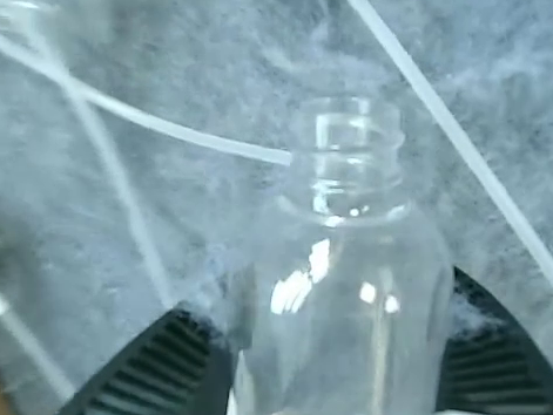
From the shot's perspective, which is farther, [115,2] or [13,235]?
[13,235]

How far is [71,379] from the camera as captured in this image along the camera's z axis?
0.559ft

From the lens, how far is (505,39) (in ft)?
0.37

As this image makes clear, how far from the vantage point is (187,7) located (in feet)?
0.41

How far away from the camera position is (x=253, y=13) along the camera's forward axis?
0.12m

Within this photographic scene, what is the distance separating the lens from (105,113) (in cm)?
13.7

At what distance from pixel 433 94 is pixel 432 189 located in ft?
0.07

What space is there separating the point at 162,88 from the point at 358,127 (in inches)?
1.97

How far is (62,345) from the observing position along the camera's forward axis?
16.6cm

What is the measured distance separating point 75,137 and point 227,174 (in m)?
0.04

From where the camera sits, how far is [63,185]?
0.15 m

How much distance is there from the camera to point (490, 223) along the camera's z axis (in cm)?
12.7

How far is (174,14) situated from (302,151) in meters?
0.04

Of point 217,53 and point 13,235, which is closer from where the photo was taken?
point 217,53

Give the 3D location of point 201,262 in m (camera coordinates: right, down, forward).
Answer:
(-0.021, 0.015, 0.147)

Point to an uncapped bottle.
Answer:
(345, 264)

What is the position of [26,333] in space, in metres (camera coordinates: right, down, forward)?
(-0.078, 0.040, 0.168)
